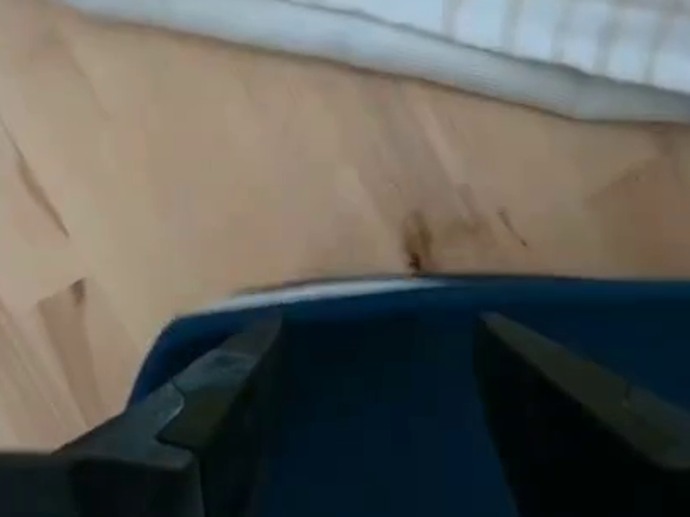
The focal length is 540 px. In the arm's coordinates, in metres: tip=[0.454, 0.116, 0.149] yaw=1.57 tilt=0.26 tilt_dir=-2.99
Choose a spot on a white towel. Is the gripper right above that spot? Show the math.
White towel: pixel (667, 31)
Where the gripper would land: (371, 251)
Gap right in the picture ≈ 0.131 m
Gap up in the picture ≈ 0.099 m
Picture right, in the arm's axes = (cos(yaw), sin(yaw)) = (cos(1.57), sin(1.57)) = (0.001, 1.000)
Picture up, in the arm's axes = (-sin(yaw), cos(yaw)) = (-1.000, 0.001)
Move = gap right · picture right + gap up · picture up = 0.131 · (0.001, 1.000) + 0.099 · (-1.000, 0.001) = (-0.099, 0.131) m
Goal = tip + move = (0.454, 0.116) + (-0.099, 0.131) = (0.355, 0.247) m
Length of the move = √((-0.099)² + 0.131²) = 0.164 m
Lined up (within 0.02 m)? 0.164 ≥ 0.02, so no
